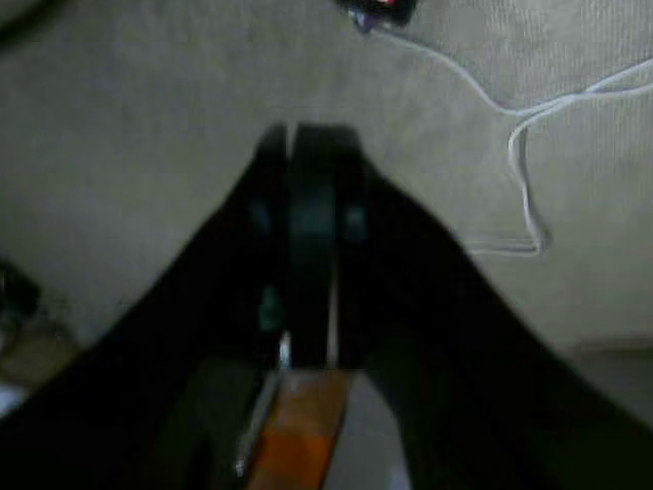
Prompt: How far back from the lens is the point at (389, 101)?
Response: around 84.1 cm

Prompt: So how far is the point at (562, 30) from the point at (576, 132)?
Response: around 16.1 cm

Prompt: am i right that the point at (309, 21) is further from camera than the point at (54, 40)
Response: nope

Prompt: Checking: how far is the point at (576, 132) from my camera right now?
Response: around 78.4 cm

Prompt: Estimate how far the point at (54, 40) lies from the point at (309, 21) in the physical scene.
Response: around 48.1 cm

